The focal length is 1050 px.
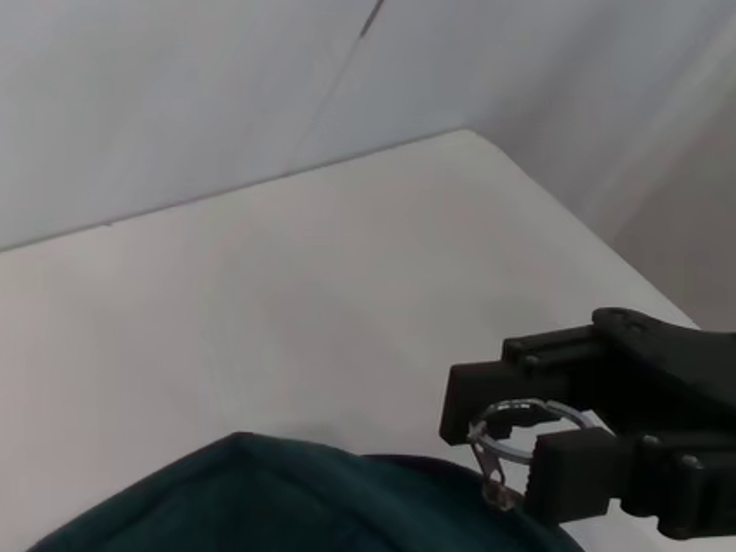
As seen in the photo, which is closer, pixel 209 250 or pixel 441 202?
pixel 209 250

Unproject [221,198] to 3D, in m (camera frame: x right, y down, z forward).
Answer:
(-0.082, -0.044, 0.601)

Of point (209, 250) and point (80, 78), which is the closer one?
point (80, 78)

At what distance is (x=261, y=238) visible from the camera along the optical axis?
59.3cm

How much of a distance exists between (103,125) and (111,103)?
1.3cm

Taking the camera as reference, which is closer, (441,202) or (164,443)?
(164,443)

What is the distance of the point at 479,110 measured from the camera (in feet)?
2.691

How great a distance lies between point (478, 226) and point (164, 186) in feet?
0.812

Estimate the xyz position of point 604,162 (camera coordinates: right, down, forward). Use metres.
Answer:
(0.286, -0.138, 1.273)

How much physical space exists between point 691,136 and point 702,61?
326 millimetres

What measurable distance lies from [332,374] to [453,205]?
221 mm

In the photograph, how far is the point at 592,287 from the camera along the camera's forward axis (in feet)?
2.435

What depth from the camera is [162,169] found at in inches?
21.33

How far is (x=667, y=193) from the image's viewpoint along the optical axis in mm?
1658

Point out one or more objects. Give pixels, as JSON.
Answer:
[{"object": "silver zipper ring", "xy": [512, 434]}]

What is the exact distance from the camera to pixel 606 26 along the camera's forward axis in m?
0.899

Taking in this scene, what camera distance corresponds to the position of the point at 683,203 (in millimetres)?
1653

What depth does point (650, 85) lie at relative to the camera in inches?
45.55
